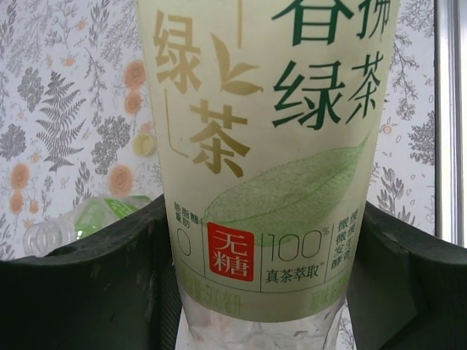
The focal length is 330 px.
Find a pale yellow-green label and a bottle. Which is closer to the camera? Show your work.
Pale yellow-green label: pixel (268, 38), depth ≈ 6.1 cm
Bottle: pixel (100, 212), depth ≈ 31.5 cm
Compare the depths: 6.1 < 31.5
Closer: pale yellow-green label
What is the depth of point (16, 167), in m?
0.513
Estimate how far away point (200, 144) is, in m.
0.073
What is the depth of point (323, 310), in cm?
9.6
